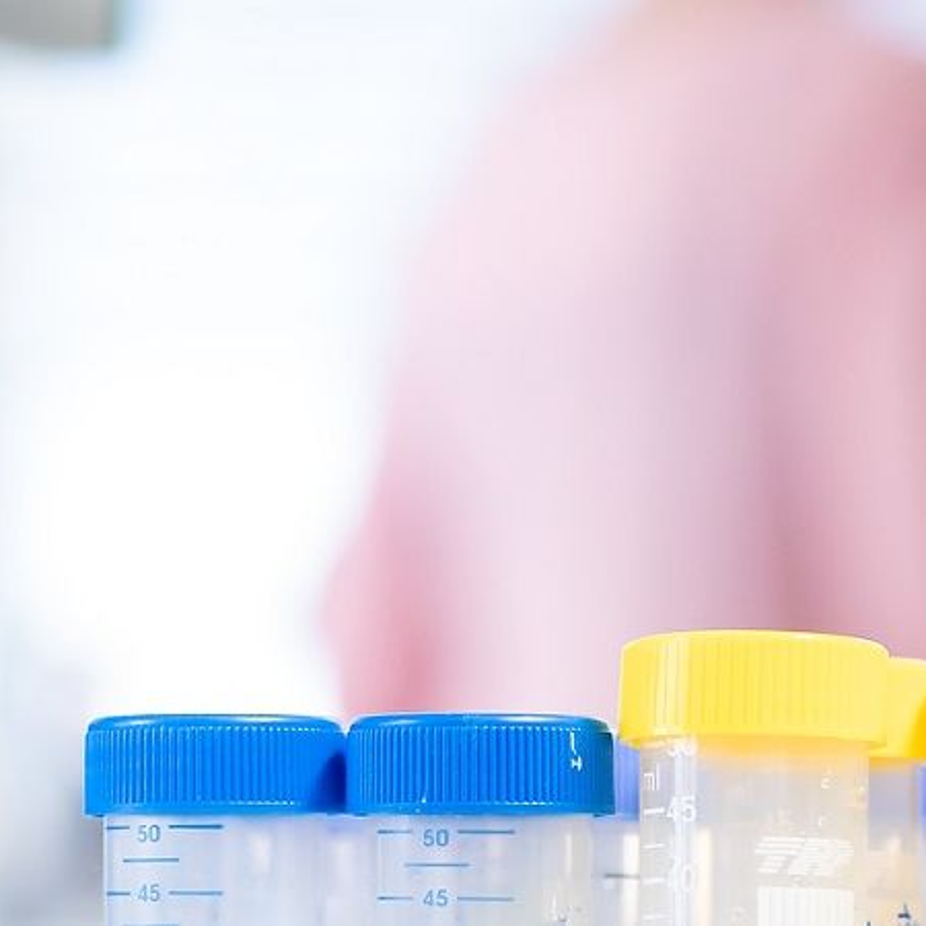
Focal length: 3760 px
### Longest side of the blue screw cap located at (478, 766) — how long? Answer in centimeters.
3.6

